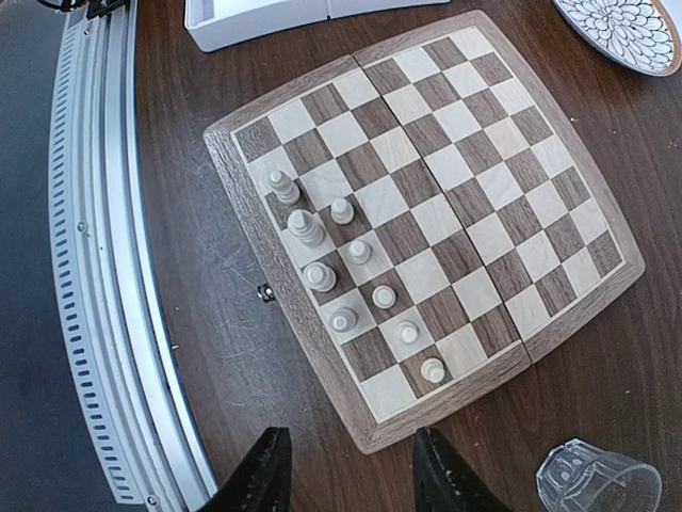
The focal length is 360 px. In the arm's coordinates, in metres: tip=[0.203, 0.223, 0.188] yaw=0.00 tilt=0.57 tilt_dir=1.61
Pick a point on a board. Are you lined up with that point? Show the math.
Board: at (488, 218)
Spot straight below the gripper: (357, 366)
Error right in the picture ≈ 0.098 m
Error up in the picture ≈ 0.103 m
Picture right, in the arm's axes = (cos(yaw), sin(yaw)) = (cos(0.00), sin(0.00)) = (1.000, 0.000)
Picture up, in the arm's axes = (-sin(yaw), cos(yaw)) = (0.000, 1.000)
Move = error right * picture right + error up * picture up = 0.098 * (1.000, 0.000) + 0.103 * (0.000, 1.000) = (0.098, 0.103) m
Goal = tip + move = (0.203, 0.223) + (0.098, 0.103) = (0.301, 0.326) m
Length of the move = sqrt(0.098^2 + 0.103^2) = 0.142 m
Lined up (within 0.02 m)? 0.142 >= 0.02, so no
